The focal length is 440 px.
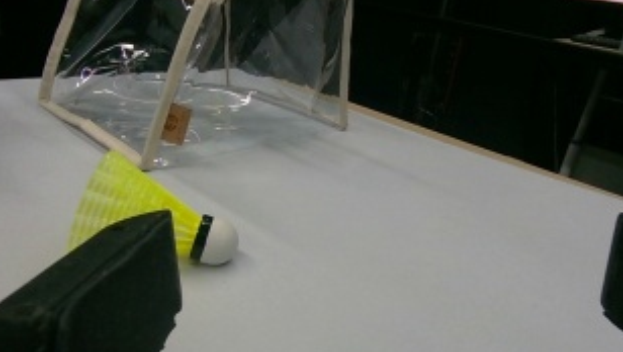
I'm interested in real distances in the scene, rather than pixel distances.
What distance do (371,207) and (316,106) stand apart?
0.686 ft

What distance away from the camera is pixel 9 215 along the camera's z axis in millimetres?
284

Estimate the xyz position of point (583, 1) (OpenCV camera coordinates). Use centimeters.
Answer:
(92.8, -59.9, 144.2)

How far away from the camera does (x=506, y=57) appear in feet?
5.811

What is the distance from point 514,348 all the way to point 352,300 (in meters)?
0.088

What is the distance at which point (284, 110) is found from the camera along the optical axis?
56.8cm

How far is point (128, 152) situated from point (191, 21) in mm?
117

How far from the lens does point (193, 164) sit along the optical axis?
1.257ft

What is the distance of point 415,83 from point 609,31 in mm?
793

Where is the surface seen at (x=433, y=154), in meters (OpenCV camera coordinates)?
(0.136, -0.023, 0.479)

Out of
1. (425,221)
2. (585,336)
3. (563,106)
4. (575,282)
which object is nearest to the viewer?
(585,336)

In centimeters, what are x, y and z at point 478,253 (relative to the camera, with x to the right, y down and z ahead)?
(11.7, 5.4, 29.6)

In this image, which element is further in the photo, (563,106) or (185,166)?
(563,106)

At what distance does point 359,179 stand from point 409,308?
0.173 meters

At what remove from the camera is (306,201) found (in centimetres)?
34.3

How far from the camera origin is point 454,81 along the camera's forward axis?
1.940 m

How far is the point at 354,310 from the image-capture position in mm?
231

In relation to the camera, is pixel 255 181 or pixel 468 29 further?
pixel 468 29

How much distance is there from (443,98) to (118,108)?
1761 millimetres

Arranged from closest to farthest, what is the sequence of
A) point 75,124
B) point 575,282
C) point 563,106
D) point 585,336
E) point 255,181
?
point 585,336
point 575,282
point 255,181
point 75,124
point 563,106

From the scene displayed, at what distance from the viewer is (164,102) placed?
0.362 meters

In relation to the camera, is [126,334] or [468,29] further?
[468,29]

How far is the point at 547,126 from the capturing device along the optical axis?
1.727 meters
